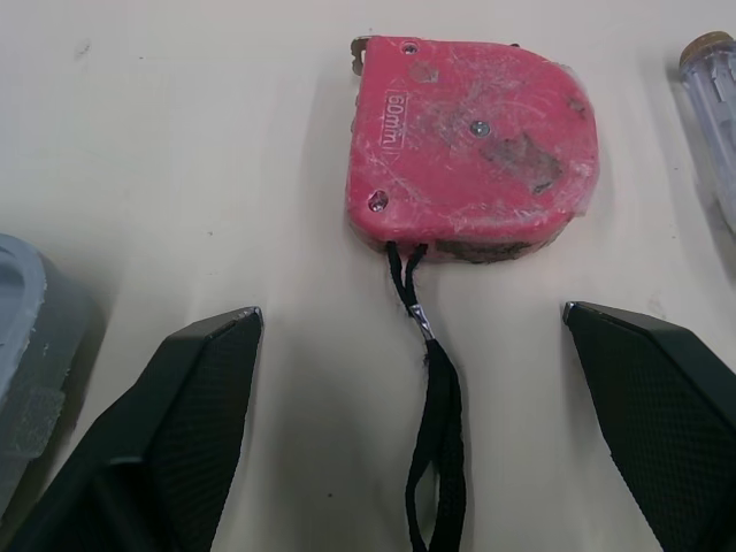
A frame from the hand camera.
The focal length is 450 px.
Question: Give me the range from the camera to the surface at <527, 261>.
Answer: 11.0 centimetres

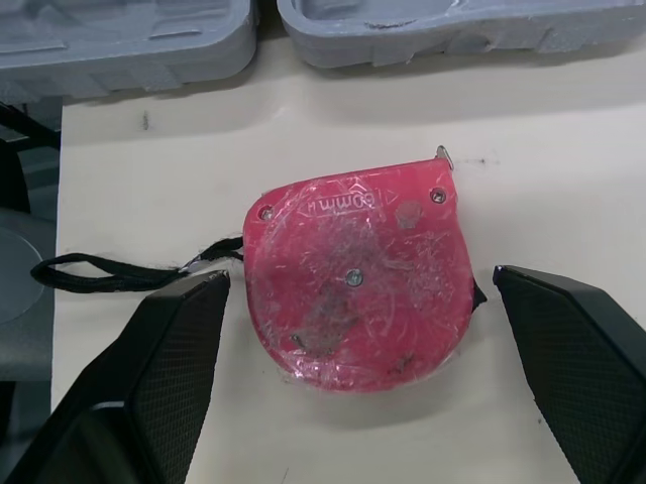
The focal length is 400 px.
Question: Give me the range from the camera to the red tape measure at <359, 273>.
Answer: 9.7 centimetres

